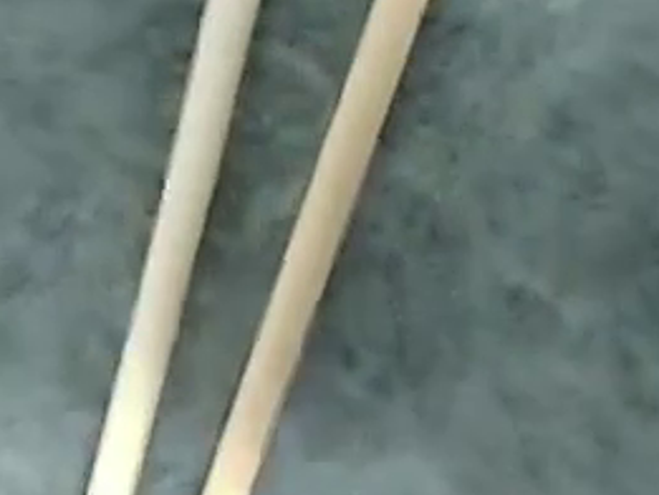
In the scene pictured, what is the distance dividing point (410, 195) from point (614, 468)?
0.04 m

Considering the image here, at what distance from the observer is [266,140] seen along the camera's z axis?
0.512 ft

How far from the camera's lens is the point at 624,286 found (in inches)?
5.96

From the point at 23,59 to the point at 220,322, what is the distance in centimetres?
4.6

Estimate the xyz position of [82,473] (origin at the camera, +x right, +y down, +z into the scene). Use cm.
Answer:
(-3.6, 3.3, 16.2)

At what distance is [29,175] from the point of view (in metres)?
0.16

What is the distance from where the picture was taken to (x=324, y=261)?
0.16 meters

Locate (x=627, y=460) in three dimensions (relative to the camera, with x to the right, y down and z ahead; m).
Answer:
(0.039, 0.028, 0.152)

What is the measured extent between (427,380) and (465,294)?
0.01 metres

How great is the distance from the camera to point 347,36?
15.4 centimetres

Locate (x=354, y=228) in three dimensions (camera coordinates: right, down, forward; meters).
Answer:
(0.003, -0.002, 0.155)

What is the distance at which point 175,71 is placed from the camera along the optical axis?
0.516 ft

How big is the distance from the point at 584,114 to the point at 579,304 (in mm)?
24

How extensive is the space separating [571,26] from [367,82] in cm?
2.6

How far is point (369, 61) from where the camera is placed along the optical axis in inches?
6.06

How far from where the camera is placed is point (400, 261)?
0.508 ft

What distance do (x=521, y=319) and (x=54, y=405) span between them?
0.220ft

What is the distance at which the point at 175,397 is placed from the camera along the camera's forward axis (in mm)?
159
